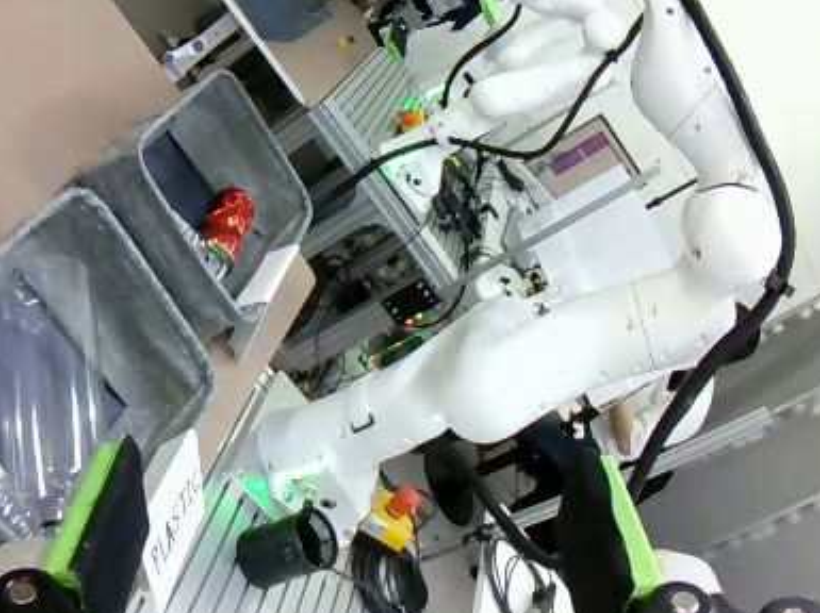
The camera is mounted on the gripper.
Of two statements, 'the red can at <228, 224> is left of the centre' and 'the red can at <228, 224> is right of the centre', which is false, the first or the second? The second
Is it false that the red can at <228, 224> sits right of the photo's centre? Yes
